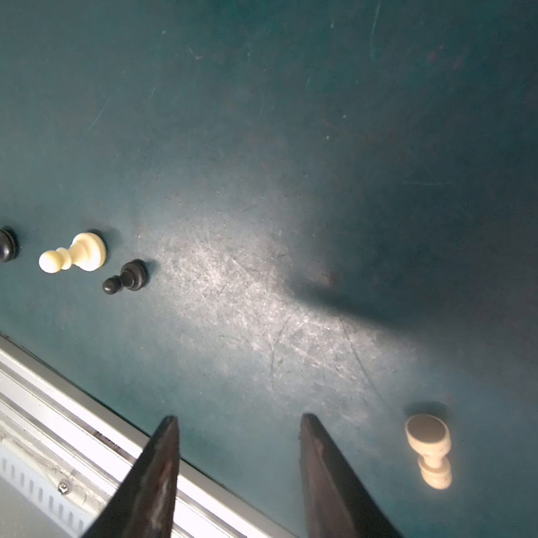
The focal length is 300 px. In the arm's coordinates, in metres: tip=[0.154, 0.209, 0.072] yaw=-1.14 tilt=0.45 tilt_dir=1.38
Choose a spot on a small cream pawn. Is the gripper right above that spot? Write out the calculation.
Small cream pawn: at (85, 254)
Where the gripper would land: (277, 344)
Gap right in the image ≈ -0.111 m
Gap up in the image ≈ 0.038 m
Image right, in the arm's axes = (cos(yaw), sin(yaw)) = (cos(-1.14), sin(-1.14)) = (0.418, -0.909)
Image up, in the arm's axes = (-sin(yaw), cos(yaw)) = (0.909, 0.418)
Move = gap right × image right + gap up × image up = -0.111 × (0.418, -0.909) + 0.038 × (0.909, 0.418) = (-0.012, 0.117) m
Target = tip + move = (0.154, 0.209) + (-0.012, 0.117) = (0.142, 0.326) m
Length of the move = √((-0.012)² + 0.117²) = 0.118 m
Lined up (within 0.02 m)? 0.118 ≥ 0.02, so no
